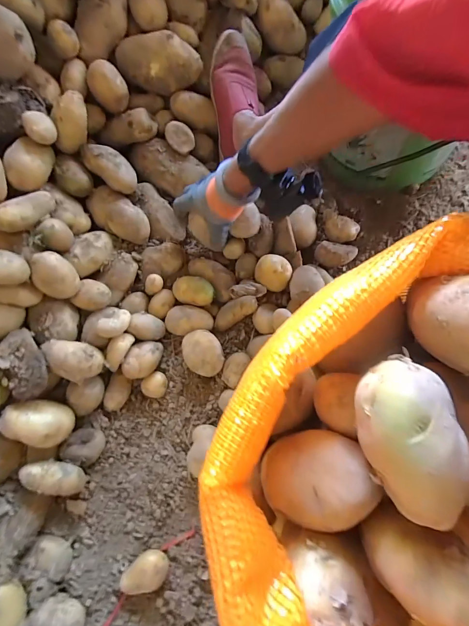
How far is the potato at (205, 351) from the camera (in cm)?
47.5
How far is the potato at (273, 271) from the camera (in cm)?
48.8
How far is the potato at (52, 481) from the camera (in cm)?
44.1
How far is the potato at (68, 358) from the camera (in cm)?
45.2
